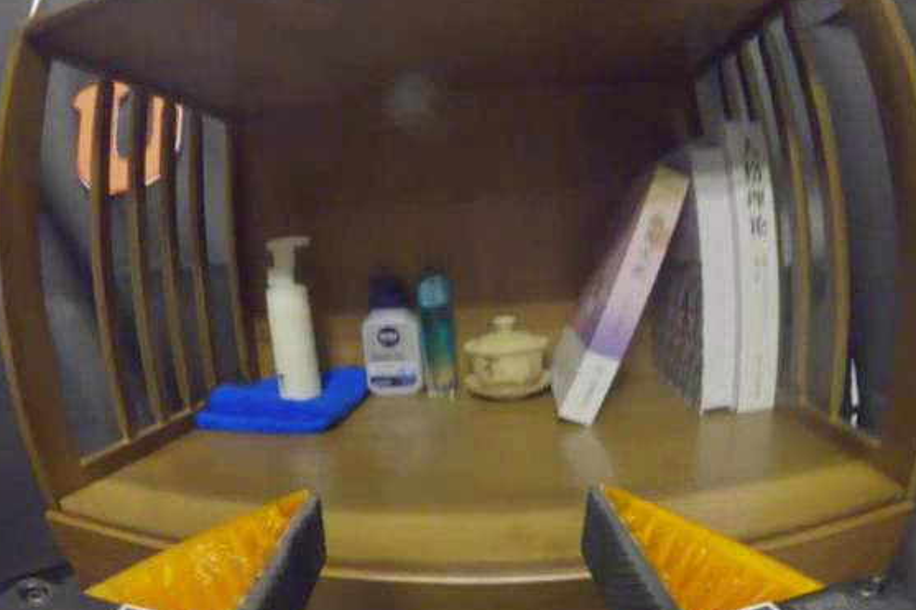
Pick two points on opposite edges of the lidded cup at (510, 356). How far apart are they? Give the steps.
Physical size ≈ 8.2 cm
Edge pixels: (463, 359), (548, 355)
Apparent size = √((548 - 463)² + (359 - 355)²) = 85 px
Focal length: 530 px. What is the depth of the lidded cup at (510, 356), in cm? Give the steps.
Depth = focal length × physical size / apparent size = 530 × 8.2 / 85 = 51.1 cm
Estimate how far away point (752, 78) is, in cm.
37.3
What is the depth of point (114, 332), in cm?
35.5
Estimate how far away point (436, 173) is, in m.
0.557
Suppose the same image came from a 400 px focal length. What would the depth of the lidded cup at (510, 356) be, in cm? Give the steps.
Depth = focal length × physical size / apparent size = 400 × 8.2 / 85 = 38.6 cm
